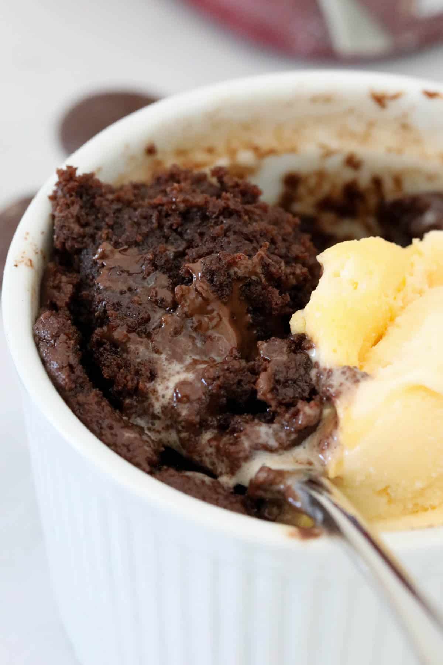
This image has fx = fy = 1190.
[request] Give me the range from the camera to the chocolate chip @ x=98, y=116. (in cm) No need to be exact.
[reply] 22cm
